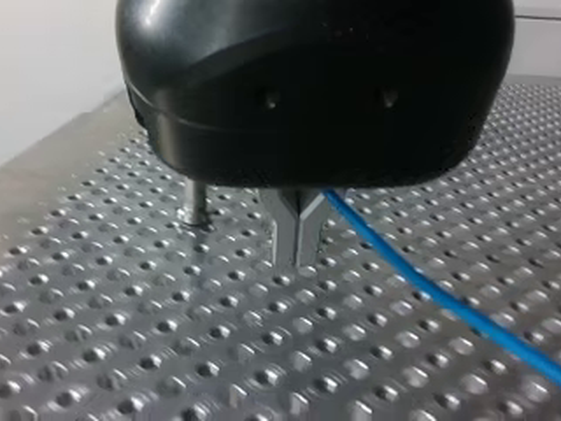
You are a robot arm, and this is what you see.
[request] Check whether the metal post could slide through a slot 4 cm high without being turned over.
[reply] Yes
